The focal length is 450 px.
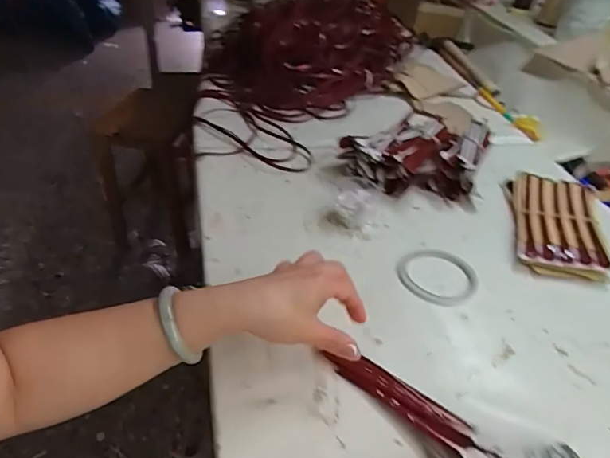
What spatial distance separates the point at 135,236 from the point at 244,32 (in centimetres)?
93.2

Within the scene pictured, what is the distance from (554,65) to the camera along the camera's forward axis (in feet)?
3.167

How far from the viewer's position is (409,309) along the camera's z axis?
51.0cm

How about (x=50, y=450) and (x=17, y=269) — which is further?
(x=17, y=269)

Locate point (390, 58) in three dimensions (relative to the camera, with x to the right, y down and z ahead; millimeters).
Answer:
(191, -381, 1034)

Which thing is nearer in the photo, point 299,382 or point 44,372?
point 44,372

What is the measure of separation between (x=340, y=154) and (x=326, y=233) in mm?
159

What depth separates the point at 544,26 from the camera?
1.101 meters

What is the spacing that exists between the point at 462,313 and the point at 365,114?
469 millimetres

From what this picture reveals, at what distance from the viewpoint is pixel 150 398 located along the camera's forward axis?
3.924ft

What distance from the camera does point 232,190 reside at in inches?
26.74

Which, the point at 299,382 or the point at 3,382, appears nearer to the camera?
the point at 3,382

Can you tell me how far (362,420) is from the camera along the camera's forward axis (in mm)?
405

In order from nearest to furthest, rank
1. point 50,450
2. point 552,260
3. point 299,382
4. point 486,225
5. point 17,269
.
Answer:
point 299,382, point 552,260, point 486,225, point 50,450, point 17,269

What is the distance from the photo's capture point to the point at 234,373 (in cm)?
43.8

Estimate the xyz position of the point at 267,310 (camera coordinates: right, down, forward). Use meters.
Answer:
(-0.032, 0.067, 0.369)

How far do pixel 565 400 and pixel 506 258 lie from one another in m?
0.196

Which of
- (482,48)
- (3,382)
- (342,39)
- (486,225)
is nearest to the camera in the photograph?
(3,382)

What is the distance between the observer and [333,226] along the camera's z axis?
0.626 meters

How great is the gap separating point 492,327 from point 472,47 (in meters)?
0.978

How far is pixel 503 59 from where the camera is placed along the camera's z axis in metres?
1.129

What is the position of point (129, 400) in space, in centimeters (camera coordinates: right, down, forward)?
(-48.4, 47.1, 119.8)

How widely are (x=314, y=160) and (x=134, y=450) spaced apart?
82.3 cm
